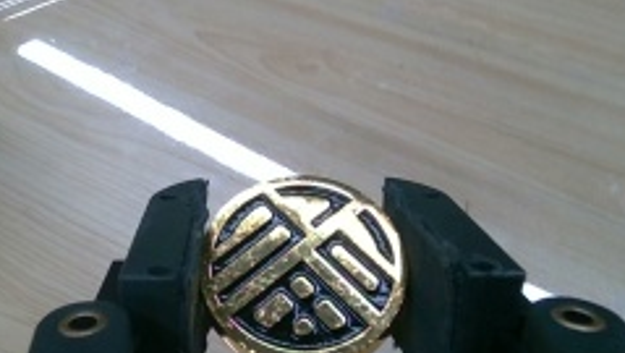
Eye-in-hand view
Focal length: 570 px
Q: Could you estimate how far point column 508, row 43 is from the camera?
A: 27.7 cm
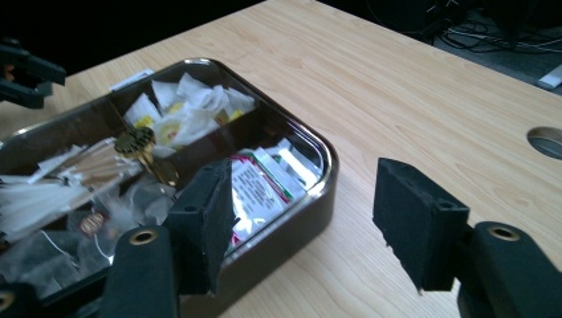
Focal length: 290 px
Q: Could you estimate how far point column 247, row 86 is from the camera?
A: 30.9 cm
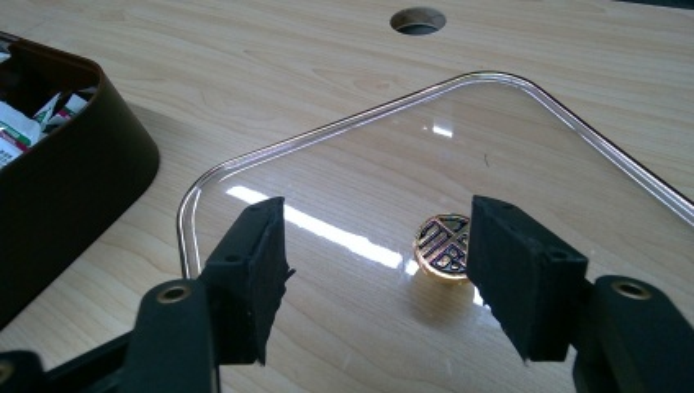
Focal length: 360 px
Q: Could you estimate how far point column 198, row 43 is from the camera?
A: 33.5 cm
